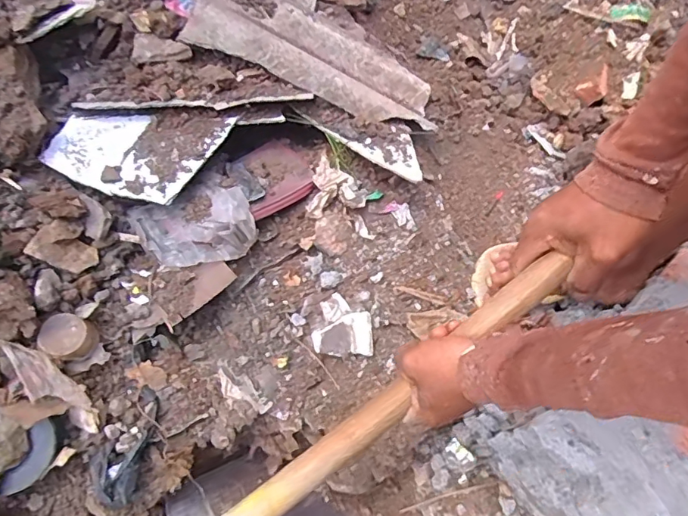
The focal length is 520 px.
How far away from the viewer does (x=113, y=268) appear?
560 millimetres

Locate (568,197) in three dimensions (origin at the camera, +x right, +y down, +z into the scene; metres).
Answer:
(0.164, -0.045, 0.377)

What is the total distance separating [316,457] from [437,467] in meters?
0.275

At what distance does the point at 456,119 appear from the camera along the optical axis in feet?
2.492

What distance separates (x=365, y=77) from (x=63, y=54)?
1.203 ft

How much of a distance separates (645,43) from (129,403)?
962 millimetres

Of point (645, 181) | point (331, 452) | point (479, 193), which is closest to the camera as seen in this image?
point (645, 181)

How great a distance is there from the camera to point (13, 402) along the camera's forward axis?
48.8 centimetres

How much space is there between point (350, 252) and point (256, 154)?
0.172 meters

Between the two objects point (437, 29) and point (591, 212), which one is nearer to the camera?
point (591, 212)

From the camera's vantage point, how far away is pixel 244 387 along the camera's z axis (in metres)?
0.571

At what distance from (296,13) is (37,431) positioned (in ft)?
1.810

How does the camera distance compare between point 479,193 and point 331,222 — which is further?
point 479,193

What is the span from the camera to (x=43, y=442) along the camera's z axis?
48.4cm

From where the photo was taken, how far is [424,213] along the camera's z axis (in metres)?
0.685

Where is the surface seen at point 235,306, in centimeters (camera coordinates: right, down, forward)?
(-12.4, 5.5, 59.2)

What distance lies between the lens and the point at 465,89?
0.866 meters

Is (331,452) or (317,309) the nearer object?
(331,452)

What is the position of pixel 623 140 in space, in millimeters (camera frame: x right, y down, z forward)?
(188, -79, 346)

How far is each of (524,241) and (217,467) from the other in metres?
0.488

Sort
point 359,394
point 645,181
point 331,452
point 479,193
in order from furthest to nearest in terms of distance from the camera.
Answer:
point 479,193 → point 359,394 → point 331,452 → point 645,181

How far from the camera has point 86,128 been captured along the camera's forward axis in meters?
0.578

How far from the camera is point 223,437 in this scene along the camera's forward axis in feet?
1.867
